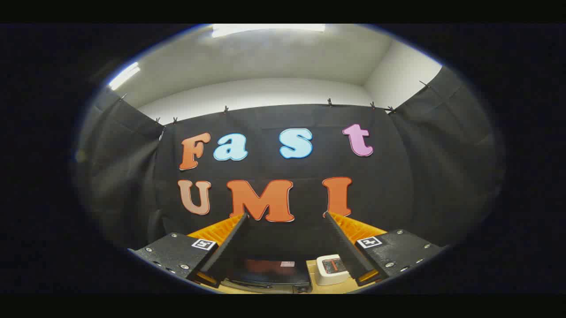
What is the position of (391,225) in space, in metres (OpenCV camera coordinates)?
(0.586, 0.388, 0.577)

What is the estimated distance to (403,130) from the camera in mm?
744

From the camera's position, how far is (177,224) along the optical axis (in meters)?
0.66

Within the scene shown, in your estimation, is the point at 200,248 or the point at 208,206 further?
the point at 208,206

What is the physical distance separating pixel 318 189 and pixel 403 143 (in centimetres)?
69.5

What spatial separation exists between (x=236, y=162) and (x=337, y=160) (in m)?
0.51

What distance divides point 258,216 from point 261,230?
0.08m

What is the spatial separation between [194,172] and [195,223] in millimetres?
349

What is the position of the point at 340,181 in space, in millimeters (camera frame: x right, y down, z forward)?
(253, 89, 649)

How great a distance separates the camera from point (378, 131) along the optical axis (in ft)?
2.42

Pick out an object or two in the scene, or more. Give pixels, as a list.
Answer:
- small white box (332, 269)
- wooden table (327, 289)
- toaster oven (265, 276)

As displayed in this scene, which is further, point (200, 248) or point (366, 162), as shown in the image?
point (366, 162)

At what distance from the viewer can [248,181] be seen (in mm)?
670

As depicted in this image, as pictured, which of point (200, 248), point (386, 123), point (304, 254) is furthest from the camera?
point (386, 123)

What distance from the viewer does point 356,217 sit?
23.68 inches

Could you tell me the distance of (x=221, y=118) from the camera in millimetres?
804

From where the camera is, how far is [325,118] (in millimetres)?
767

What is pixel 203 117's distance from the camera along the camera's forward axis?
2.702ft
